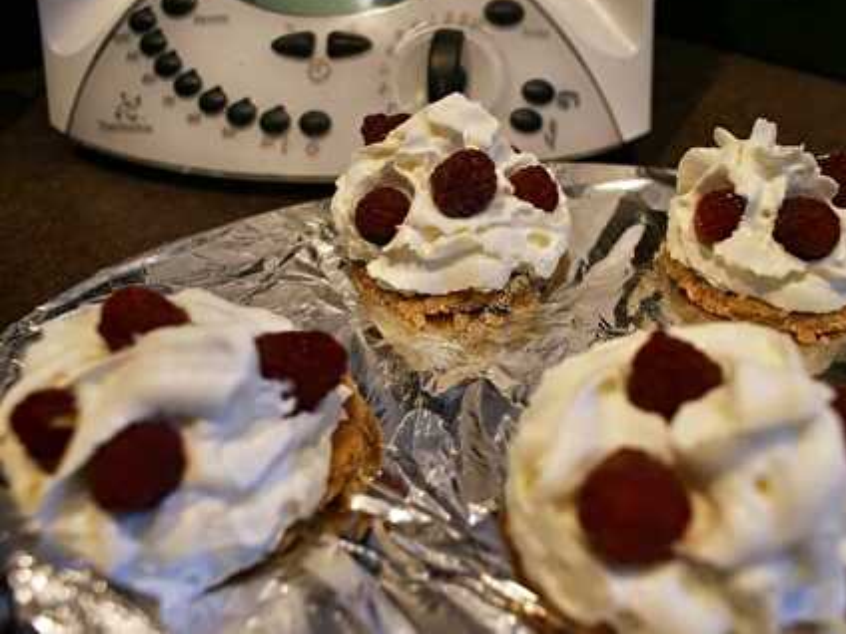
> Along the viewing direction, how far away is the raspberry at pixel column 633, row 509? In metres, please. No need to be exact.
About 0.36 m.
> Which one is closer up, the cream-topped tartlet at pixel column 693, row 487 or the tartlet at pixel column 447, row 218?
The cream-topped tartlet.
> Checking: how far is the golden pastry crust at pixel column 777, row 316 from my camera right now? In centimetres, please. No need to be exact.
It's 48 cm away.
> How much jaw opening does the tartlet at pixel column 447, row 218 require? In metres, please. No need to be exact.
It measures about 0.07 m.
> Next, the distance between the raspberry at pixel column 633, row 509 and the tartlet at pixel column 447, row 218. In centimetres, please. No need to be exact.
Estimated: 14 cm.
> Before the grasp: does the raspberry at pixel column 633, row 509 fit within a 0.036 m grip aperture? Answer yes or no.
yes
